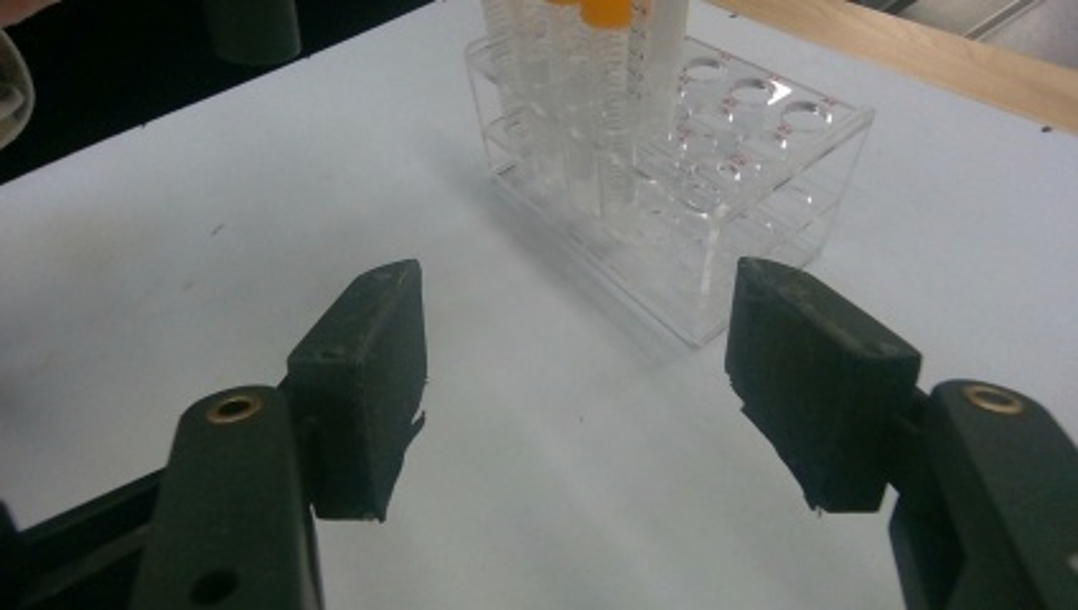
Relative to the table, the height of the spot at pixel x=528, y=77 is 7.1 cm.
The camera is 19.5 cm above the table.
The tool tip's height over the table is 10.2 cm.
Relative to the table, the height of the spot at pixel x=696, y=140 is 7.0 cm.
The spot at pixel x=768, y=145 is 7.0 cm above the table.
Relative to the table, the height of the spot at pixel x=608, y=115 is 7.2 cm.
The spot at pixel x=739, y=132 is 7.0 cm above the table.
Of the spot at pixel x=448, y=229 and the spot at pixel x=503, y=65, the spot at pixel x=448, y=229 is lower.
